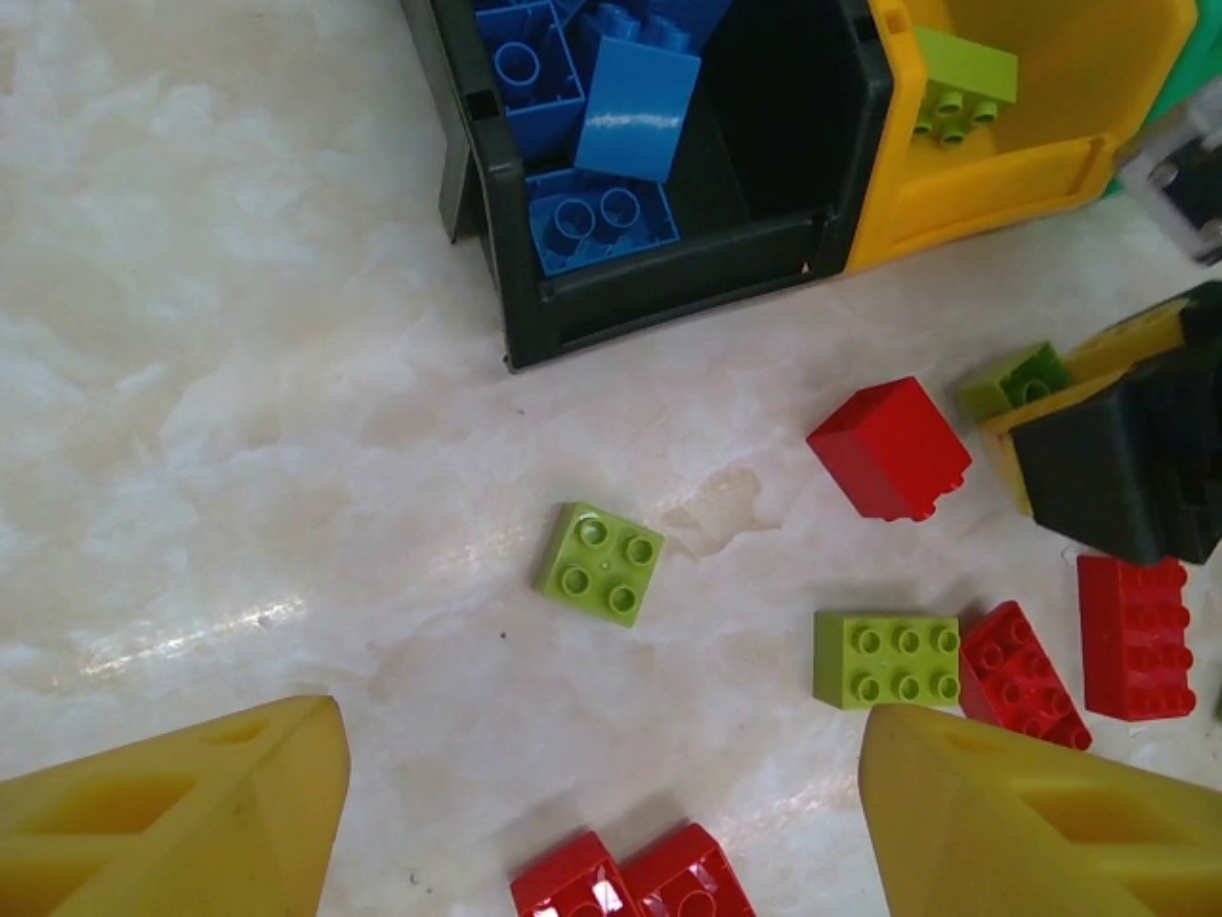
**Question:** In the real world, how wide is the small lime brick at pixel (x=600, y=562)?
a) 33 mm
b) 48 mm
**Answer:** a

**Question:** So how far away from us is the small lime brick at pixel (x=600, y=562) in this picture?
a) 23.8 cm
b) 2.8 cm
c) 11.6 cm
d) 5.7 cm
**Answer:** a

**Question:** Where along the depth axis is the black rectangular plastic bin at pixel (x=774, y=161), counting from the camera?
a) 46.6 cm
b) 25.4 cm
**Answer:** b

